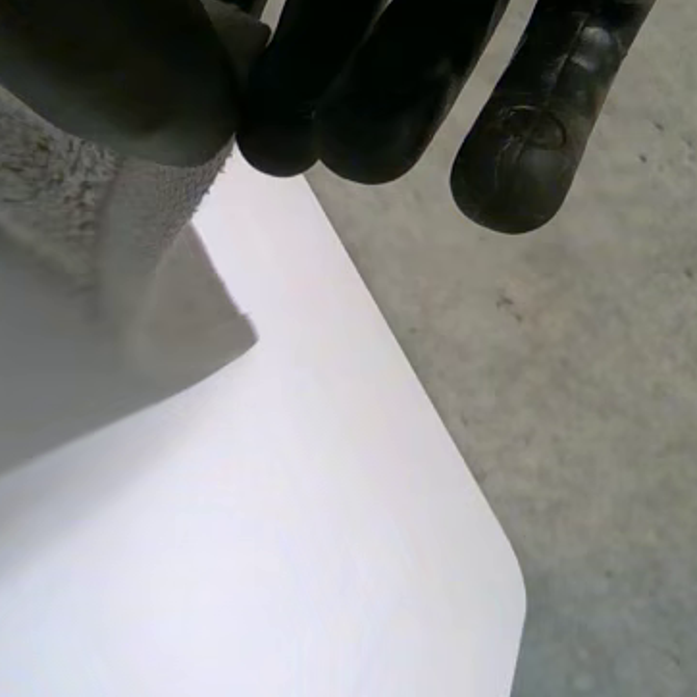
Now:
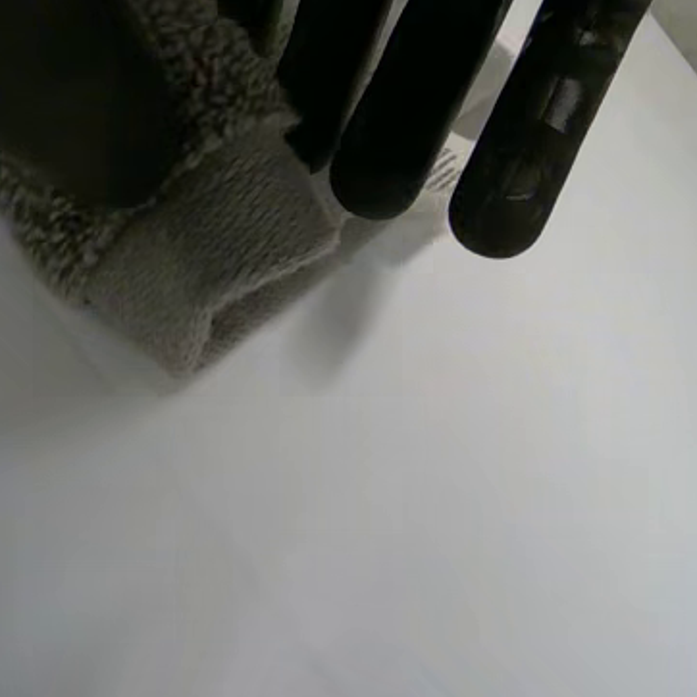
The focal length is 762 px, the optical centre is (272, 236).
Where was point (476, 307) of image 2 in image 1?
[96, 549]
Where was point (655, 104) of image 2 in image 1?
[347, 389]
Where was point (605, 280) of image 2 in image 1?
[222, 533]
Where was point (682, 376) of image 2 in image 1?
[266, 607]
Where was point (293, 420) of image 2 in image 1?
out of view
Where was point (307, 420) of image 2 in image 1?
out of view
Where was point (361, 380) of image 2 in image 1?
out of view
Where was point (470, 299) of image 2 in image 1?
[93, 544]
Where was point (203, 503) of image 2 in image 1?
out of view
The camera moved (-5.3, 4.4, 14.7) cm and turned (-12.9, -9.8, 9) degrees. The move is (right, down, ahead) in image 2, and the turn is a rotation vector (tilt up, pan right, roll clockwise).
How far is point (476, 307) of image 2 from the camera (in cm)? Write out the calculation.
Same point in image 1: (96, 549)
Lens distortion: small
Corrected for the turn = (96, 549) rotated by (12.9, 9.8, -9) degrees = (270, 370)
Disparity in x = 270 - 476 = -206 px
Pixels from centre = 270 - 272 = -2 px
Depth = (focal length · move right - pixels from centre · move ahead) / disparity = (762 · (-5.3) - (-2) · 14.7) / (-206) = (-4038.6 - (-29.4)) / (-206) = -4009.2 / (-206) = 19.5 cm
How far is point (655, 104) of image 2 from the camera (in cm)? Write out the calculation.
Same point in image 1: (347, 389)
Lens distortion: small
Corrected for the turn = (347, 389) rotated by (12.9, 9.8, -9) degrees = (490, 194)
Disparity in x = 490 - 655 = -165 px
Pixels from centre = 490 - 272 = 218 px
Depth = (focal length · move right - pixels from centre · move ahead) / disparity = (762 · (-5.3) - 218 · 14.7) / (-165) = (-4038.6 - 3204.6) / (-165) = -7243.2 / (-165) = 43.9 cm
